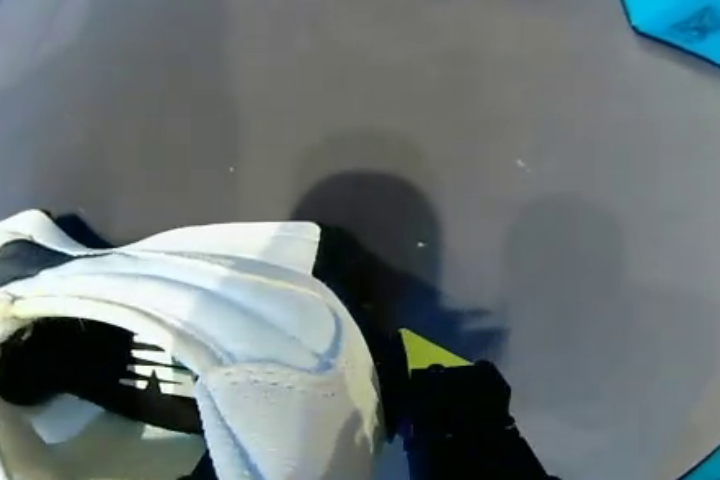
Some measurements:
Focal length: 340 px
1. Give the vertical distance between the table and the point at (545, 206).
Its height is 0.0 cm.
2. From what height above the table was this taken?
The camera is at 15.0 cm.
